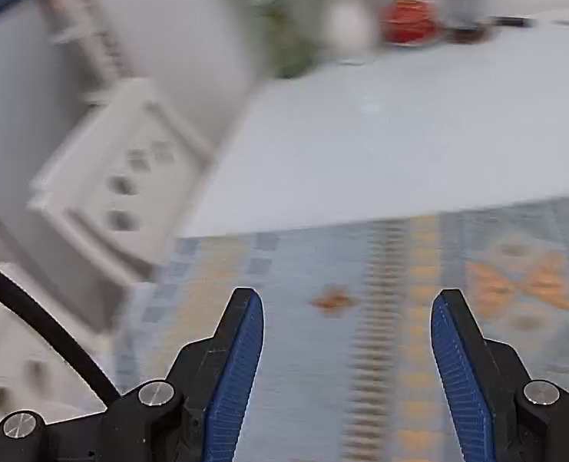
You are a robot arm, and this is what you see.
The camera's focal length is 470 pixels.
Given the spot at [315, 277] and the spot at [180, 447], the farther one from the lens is the spot at [315, 277].
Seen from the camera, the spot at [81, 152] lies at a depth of 27 inches.
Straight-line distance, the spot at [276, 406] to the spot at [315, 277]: 6 inches.
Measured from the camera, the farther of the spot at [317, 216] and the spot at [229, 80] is the spot at [229, 80].
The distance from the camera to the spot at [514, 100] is 25 inches.
